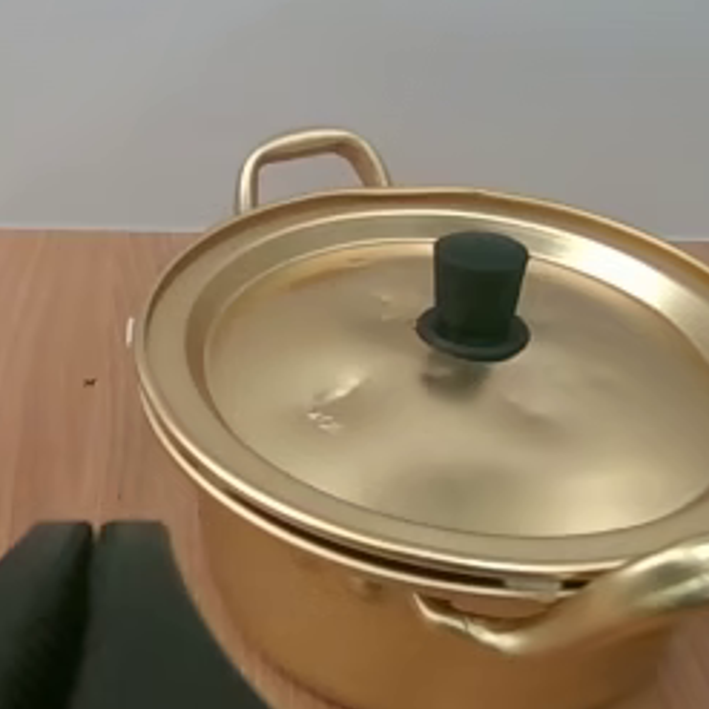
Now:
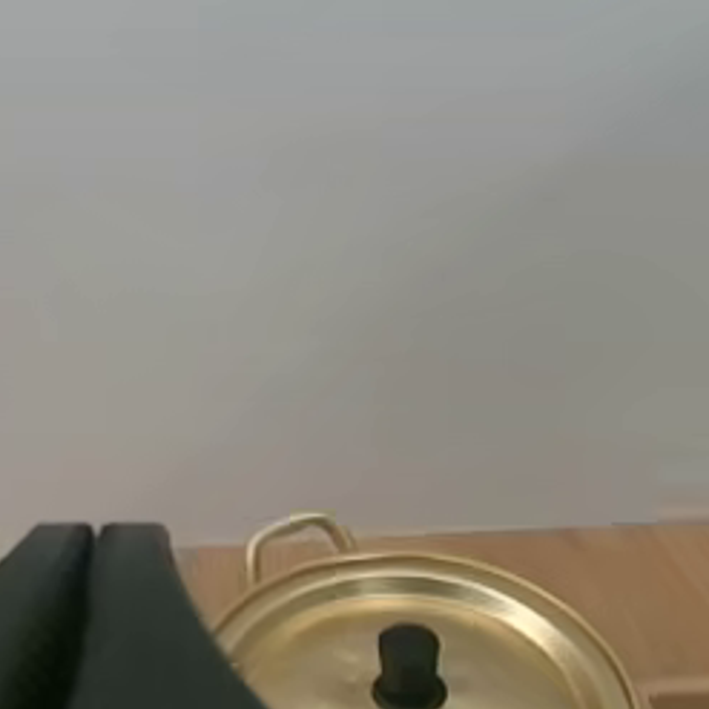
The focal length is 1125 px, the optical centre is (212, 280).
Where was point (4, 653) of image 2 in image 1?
on the gripper
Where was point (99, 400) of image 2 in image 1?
[54, 11]
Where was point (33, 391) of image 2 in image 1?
out of view
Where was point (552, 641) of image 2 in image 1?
[675, 303]
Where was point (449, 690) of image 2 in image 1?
[533, 334]
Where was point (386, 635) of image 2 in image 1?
[447, 244]
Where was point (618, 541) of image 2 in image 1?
[707, 258]
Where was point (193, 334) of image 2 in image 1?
out of view
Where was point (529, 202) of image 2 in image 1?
out of view
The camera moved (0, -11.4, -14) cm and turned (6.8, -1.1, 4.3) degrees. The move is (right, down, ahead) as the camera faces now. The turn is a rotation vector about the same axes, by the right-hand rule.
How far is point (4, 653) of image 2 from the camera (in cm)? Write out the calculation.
Same point in image 1: it moves with the camera, so can't triangulate
Estimated depth ≈ 8.5 cm
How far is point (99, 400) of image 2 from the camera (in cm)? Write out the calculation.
Same point in image 1: (54, 11)
Lens distortion: small
Corrected for the turn = (54, 11) rotated by (-6.8, 1.1, -4.3) degrees = (65, 161)
Shift in y = 161 - 400 = -239 px
Pixels from centre = 161 - 280 = -119 px
Depth = (focal length × move down - pixels from centre × move ahead) / shift = (1125 × (-11.4) - (-119) × (-14)) / (-239) = (-12825 - 1666) / (-239) = -14491 / (-239) = 60.6 cm
